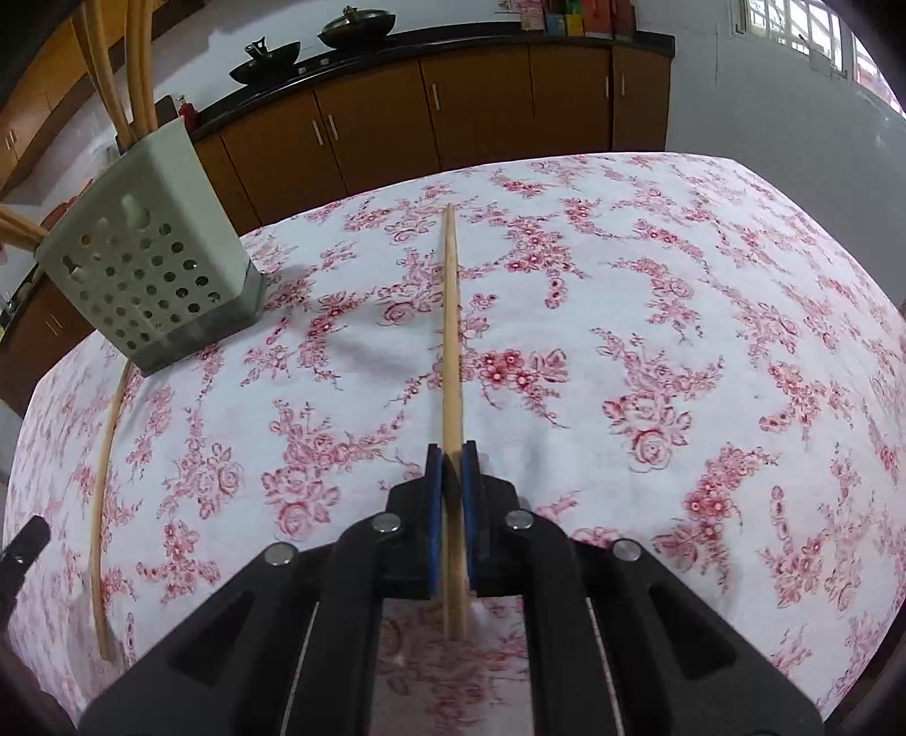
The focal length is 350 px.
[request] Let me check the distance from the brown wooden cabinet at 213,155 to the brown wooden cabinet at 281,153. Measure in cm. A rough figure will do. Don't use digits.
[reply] twenty-eight centimetres
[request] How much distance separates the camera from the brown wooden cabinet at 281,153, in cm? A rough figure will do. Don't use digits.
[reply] ninety-eight centimetres
